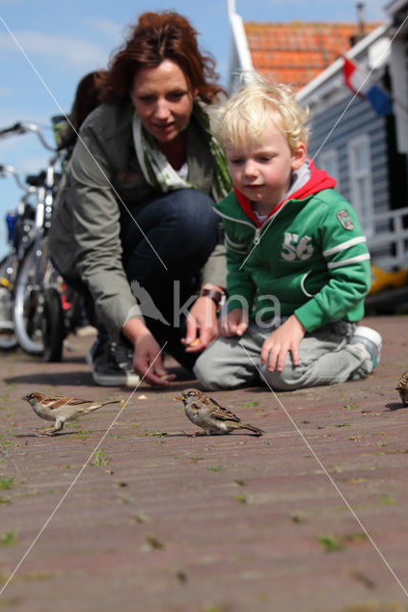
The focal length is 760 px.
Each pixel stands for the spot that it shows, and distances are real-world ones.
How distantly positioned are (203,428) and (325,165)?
18.3m

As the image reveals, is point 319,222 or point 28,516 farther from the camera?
point 319,222

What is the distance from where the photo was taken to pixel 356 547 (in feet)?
5.08

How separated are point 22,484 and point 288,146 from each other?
2.50m

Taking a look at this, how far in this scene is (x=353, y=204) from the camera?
18485 millimetres

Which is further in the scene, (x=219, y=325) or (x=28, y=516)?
(x=219, y=325)

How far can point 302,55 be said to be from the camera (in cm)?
2297

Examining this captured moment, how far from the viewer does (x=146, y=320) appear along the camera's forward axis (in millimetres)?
5422

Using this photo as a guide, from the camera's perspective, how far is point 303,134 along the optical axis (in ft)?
13.8

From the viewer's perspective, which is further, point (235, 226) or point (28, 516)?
point (235, 226)

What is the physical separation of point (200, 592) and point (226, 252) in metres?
3.55

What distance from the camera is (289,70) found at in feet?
73.7

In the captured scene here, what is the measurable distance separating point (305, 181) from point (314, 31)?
2167cm

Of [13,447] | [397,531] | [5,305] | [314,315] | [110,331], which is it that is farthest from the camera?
[5,305]

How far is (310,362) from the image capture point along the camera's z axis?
4.12 meters

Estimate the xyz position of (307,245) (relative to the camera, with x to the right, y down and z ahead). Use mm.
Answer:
(564, -332, 4125)

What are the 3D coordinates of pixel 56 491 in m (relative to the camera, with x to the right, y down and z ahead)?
(-0.43, 0.54, 2.20)

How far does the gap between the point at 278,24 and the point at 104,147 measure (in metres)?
21.3

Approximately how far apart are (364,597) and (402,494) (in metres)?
0.68

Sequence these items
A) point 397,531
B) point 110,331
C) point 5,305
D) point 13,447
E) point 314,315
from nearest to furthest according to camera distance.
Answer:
1. point 397,531
2. point 13,447
3. point 314,315
4. point 110,331
5. point 5,305

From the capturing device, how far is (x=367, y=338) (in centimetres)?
445

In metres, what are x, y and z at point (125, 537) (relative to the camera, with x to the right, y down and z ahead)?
(-0.17, 0.52, 1.69)

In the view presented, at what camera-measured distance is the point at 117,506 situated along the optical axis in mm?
1967
